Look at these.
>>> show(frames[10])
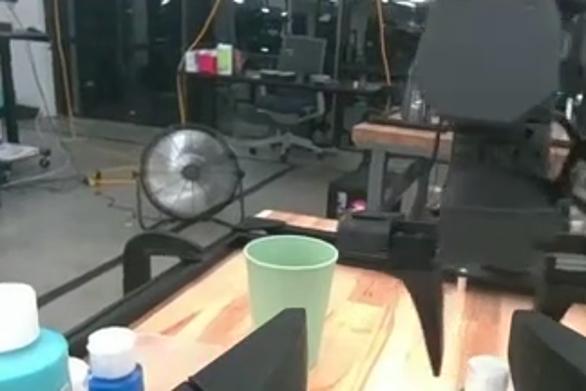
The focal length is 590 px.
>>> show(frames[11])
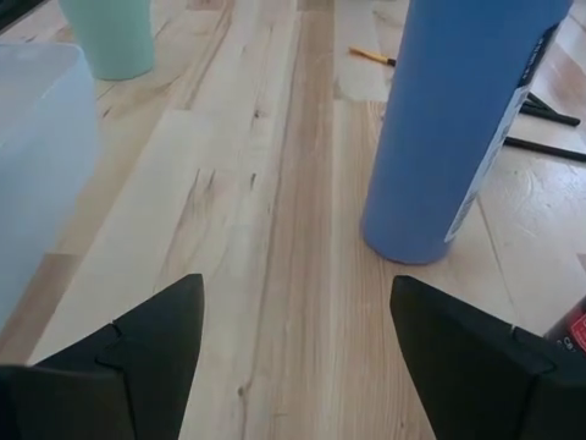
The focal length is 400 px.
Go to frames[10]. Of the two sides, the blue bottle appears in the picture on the left.
